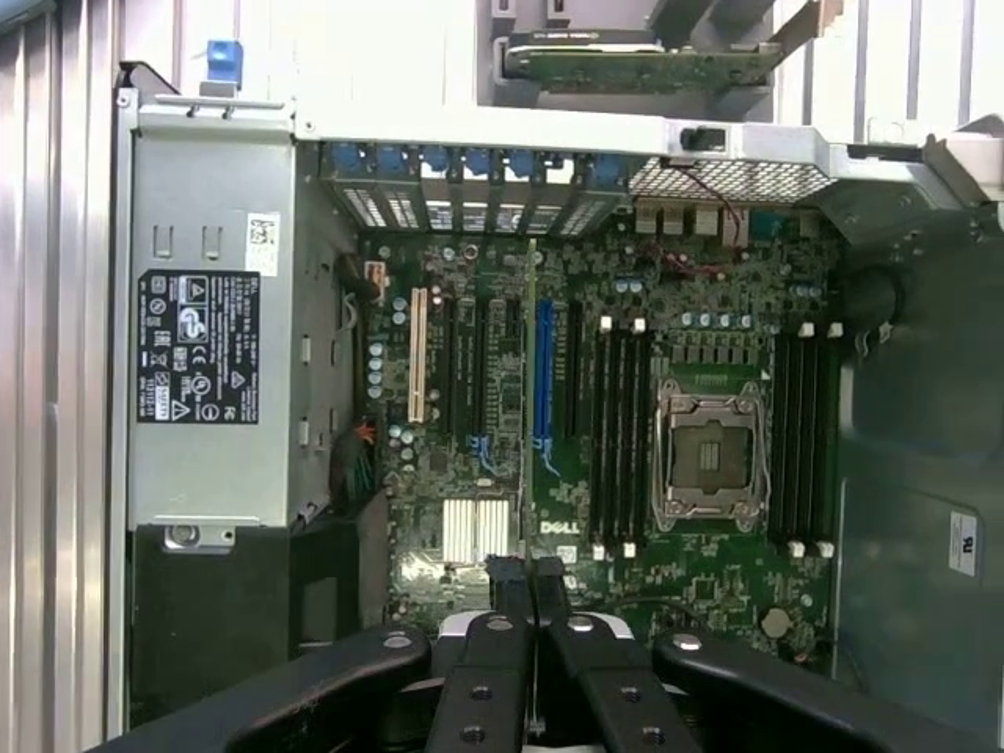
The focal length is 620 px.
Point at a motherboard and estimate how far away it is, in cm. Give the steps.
Position in the image: (598, 400)
Edge pixels: (368, 413), (832, 433)
Span in the image = √((832 - 368)² + (433 - 413)²) = 464 px
Actual span ≈ 31.5 cm
Distance from the camera = focal length · actual span / span in the image = 620 · 31.5 / 464 = 42.1 cm
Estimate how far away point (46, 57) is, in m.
0.410
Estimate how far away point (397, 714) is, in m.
0.094
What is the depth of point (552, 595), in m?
0.129
